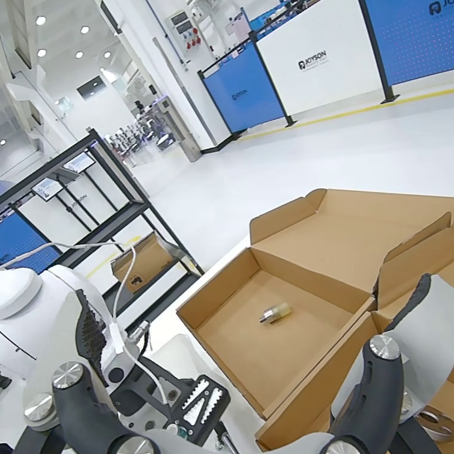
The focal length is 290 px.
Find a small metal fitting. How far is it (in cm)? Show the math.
Location: (276, 313)
Edges: (259, 321), (289, 306)
Size in the image = √((289 − 259)² + (321 − 306)²) = 34 px
True size ≈ 5.9 cm
Distance from the camera = focal length × true size ÷ size in the image = 290 × 5.9 ÷ 34 = 50.3 cm
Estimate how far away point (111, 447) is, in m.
0.060
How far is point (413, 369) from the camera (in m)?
0.082
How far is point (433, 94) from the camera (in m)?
2.432
